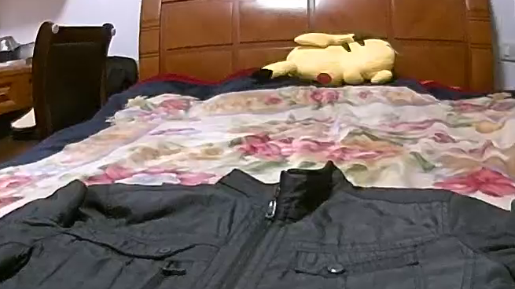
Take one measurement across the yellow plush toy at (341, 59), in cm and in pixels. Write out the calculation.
Actual size ≈ 36.1 cm
Endpoints: (287, 58), (394, 60)
Apparent size = √((394 - 287)² + (60 - 58)²) = 107 px
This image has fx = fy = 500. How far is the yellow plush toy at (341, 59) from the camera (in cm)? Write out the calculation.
Distance = focal length · actual size / apparent size = 500 · 36.1 / 107 = 168.7 cm
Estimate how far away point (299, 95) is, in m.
1.506
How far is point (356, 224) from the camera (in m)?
0.515
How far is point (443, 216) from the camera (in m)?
0.505
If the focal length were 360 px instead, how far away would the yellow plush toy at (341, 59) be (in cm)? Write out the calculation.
Distance = focal length · actual size / apparent size = 360 · 36.1 / 107 = 121.5 cm
